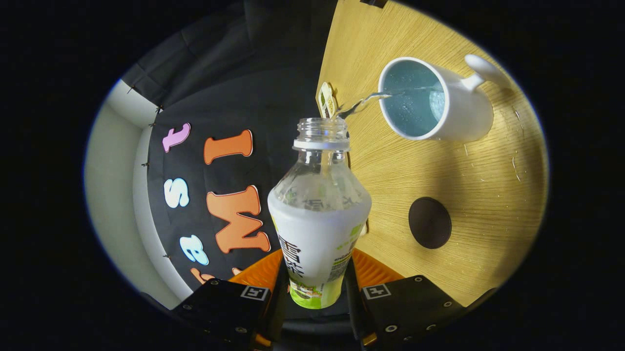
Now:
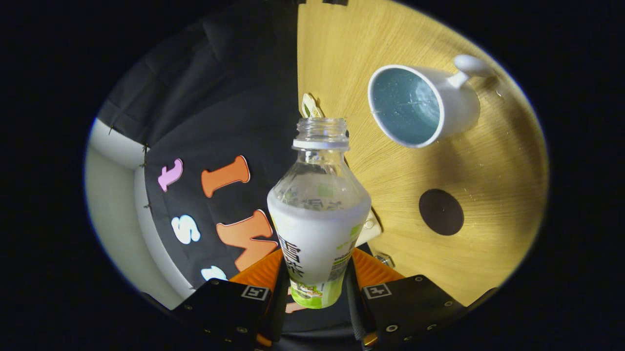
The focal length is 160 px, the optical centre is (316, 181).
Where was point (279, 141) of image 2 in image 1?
[288, 123]
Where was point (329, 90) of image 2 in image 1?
[348, 82]
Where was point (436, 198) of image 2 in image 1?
[428, 207]
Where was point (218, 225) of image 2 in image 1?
[209, 194]
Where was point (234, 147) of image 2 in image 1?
[244, 121]
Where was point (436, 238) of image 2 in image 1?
[417, 249]
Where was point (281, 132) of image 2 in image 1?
[293, 115]
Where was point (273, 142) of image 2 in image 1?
[282, 123]
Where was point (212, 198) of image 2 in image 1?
[210, 166]
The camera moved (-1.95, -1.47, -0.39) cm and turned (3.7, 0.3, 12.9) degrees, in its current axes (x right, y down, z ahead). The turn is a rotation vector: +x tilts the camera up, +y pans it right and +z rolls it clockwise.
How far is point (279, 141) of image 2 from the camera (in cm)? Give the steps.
Same point in image 1: (288, 123)
Lens distortion: too large to triangulate
Depth: about 80.8 cm
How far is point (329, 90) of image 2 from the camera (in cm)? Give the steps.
Same point in image 1: (348, 82)
Lens distortion: too large to triangulate
Depth: about 43.8 cm
